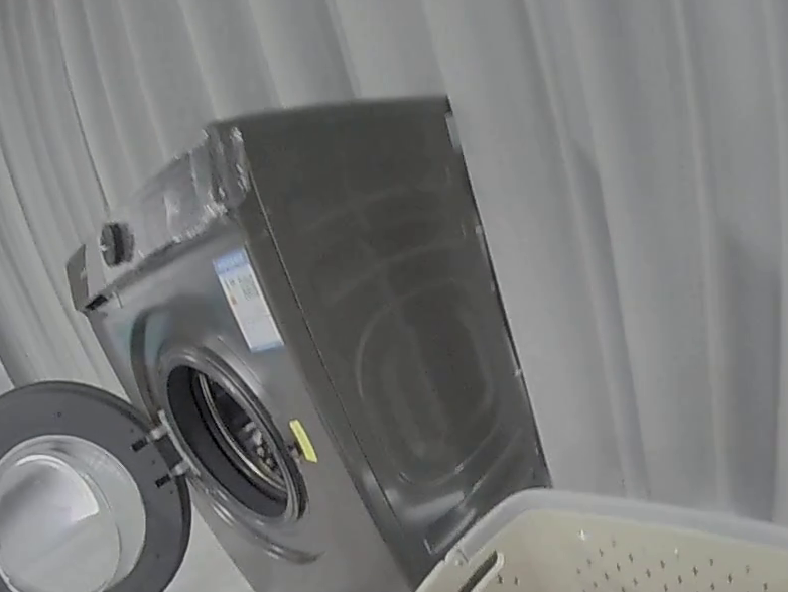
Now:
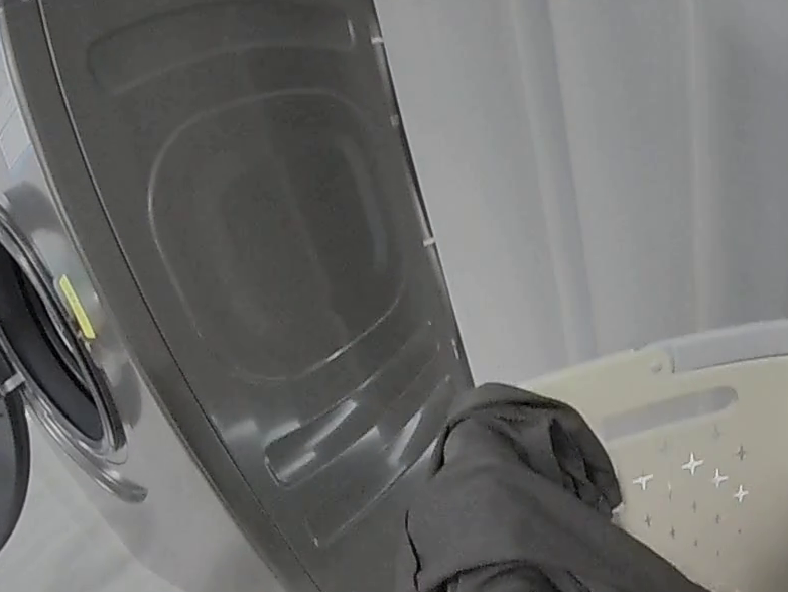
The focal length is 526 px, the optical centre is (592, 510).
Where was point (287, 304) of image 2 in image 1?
[436, 433]
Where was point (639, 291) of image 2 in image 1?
[671, 412]
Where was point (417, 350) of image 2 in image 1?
[512, 454]
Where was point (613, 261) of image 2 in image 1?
[652, 393]
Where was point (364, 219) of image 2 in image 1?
[478, 366]
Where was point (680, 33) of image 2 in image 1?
[697, 233]
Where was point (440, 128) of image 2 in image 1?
[526, 293]
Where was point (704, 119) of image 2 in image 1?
[715, 293]
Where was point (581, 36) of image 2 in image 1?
[629, 243]
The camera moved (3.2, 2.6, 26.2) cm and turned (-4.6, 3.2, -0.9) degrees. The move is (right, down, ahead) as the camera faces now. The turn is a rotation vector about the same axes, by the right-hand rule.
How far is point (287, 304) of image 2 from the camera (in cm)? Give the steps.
In image 1: (436, 433)
Lens distortion: too large to triangulate
Depth ≈ 43.8 cm
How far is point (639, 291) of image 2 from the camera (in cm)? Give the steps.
In image 1: (671, 412)
Lens distortion: too large to triangulate
Depth ≈ 59.5 cm
